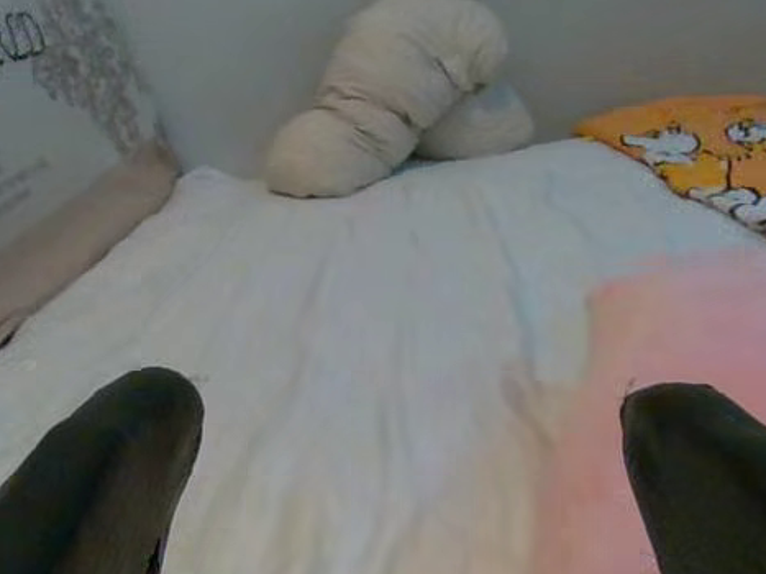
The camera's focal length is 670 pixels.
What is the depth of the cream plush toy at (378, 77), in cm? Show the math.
Physical size ~ 23.8 cm
Edge pixels: (360, 10), (402, 162)
Size in the image = sqrt((402 - 360)**2 + (162 - 10)**2) = 158 px
Depth = focal length * physical size / size in the image = 670 * 23.8 / 158 = 100.9 cm
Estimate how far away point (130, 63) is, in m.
1.144
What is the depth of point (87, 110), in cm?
98.5
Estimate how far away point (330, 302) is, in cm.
66.4
